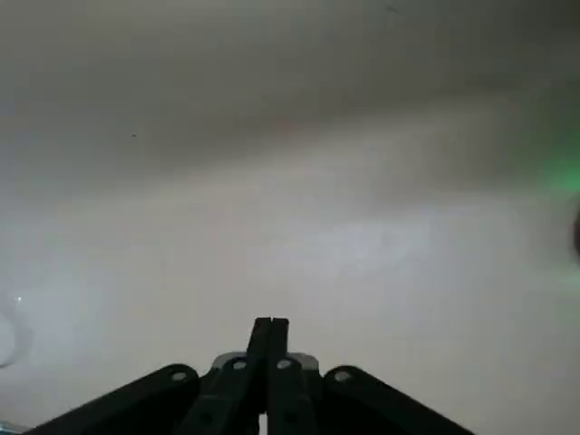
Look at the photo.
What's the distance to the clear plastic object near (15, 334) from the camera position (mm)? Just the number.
490
